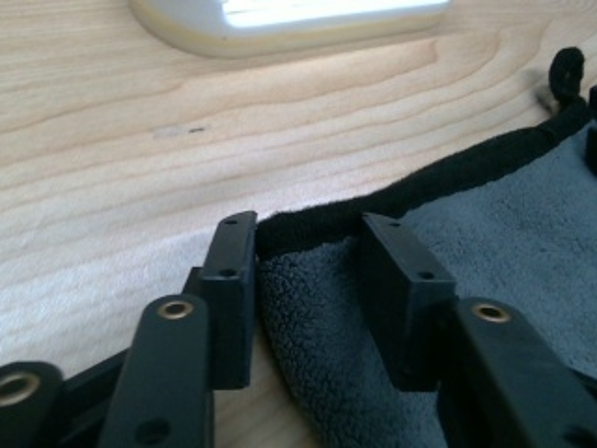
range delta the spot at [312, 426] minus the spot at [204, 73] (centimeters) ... -6.5
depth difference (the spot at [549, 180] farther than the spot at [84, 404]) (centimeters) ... 10.9
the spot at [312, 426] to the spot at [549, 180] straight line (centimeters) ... 14.2
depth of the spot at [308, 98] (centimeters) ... 15.8
